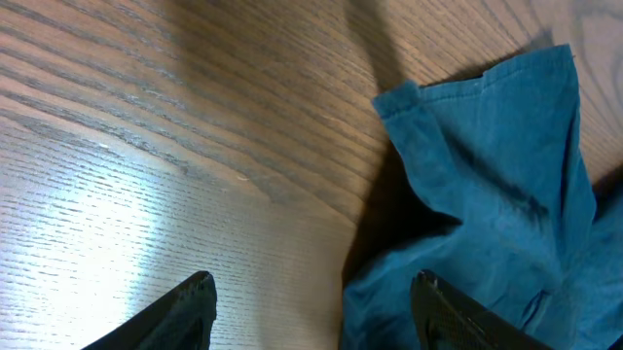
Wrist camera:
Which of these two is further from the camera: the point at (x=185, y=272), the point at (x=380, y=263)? the point at (x=380, y=263)
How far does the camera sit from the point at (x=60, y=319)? approx. 19.4 centimetres
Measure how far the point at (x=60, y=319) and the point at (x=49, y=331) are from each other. approx. 1.0 centimetres
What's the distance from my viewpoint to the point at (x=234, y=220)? approx. 21.8 centimetres
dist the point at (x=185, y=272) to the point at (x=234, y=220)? approx. 4.9 centimetres
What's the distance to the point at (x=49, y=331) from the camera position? approx. 19.3 centimetres
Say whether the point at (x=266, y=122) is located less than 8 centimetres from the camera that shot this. nope
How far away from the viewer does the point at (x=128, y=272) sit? approx. 20.1 centimetres
